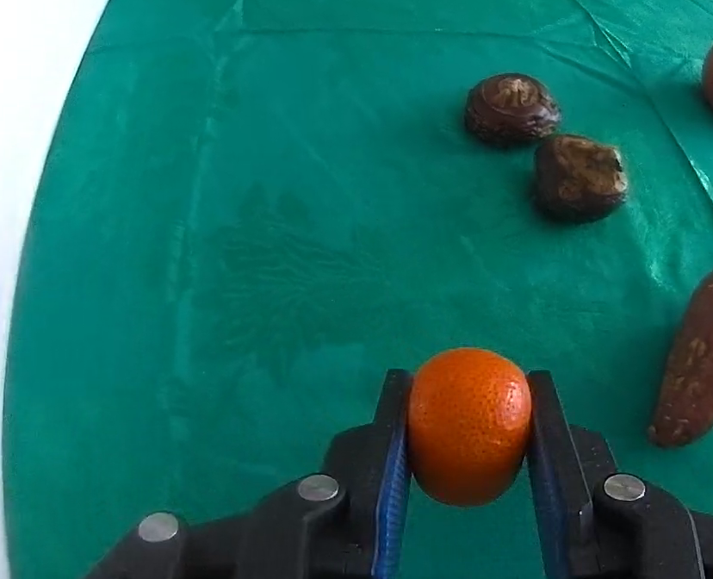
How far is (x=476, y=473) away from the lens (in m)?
0.096

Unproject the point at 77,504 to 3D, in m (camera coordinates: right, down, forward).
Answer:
(-0.093, 0.069, 0.145)

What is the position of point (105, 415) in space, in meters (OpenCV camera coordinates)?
(-0.085, 0.042, 0.161)

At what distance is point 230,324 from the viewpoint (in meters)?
0.180

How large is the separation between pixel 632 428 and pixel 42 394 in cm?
20.5

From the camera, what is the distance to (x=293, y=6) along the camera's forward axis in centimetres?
29.1

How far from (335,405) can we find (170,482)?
0.193 ft

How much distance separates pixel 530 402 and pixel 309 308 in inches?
3.86

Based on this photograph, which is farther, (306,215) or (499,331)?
(306,215)

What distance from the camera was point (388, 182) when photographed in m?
0.216

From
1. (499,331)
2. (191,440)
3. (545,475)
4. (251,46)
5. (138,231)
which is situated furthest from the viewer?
(251,46)

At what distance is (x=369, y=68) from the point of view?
258mm

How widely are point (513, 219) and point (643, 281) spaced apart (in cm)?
6.0

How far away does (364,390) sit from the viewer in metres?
0.169

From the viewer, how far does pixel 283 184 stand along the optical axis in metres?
0.214

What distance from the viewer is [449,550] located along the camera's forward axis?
0.464 ft

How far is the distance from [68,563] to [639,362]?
208 mm

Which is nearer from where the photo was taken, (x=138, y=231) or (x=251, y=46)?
(x=138, y=231)

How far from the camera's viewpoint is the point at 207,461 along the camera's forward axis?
0.509 feet

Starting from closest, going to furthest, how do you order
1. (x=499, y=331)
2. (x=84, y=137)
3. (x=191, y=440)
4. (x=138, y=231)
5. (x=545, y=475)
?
(x=545, y=475)
(x=191, y=440)
(x=499, y=331)
(x=138, y=231)
(x=84, y=137)

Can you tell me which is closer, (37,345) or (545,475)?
(545,475)

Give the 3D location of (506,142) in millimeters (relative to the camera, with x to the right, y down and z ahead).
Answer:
(66, -65, 223)
